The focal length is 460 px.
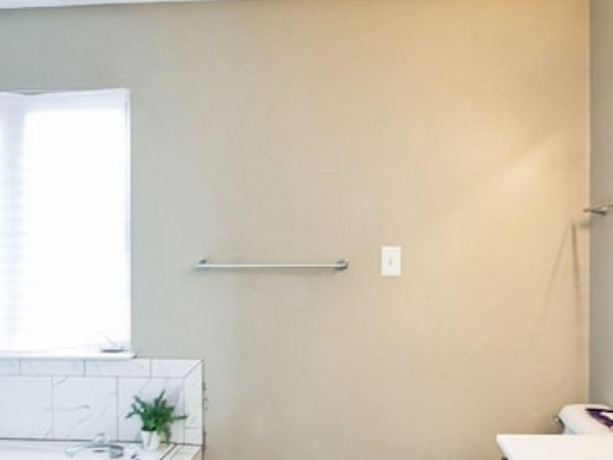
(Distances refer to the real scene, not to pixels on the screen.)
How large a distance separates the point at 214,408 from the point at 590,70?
2230 millimetres

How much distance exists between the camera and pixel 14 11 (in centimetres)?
233

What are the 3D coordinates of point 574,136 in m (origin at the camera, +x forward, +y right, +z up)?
(1.95, 1.17, 0.40)

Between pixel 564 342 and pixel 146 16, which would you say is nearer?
pixel 564 342

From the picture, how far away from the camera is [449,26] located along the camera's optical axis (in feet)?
6.74

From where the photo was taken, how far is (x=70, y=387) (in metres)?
2.16

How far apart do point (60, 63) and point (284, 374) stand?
1790mm

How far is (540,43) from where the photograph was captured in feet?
6.56

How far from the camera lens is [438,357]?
77.3 inches

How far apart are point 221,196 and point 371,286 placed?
79cm

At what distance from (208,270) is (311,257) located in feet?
1.57

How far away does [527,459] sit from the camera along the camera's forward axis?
3.74 ft

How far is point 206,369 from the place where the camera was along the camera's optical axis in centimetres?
209

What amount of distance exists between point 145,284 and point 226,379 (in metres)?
0.58

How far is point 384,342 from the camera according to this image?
6.56 feet

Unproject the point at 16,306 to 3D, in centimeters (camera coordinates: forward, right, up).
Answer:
(220, -134, -36)

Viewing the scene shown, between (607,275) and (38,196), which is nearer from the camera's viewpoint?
(607,275)

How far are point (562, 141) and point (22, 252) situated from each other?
249 cm

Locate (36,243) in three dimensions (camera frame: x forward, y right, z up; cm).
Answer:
(220, -124, -7)

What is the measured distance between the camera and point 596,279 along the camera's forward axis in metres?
1.83
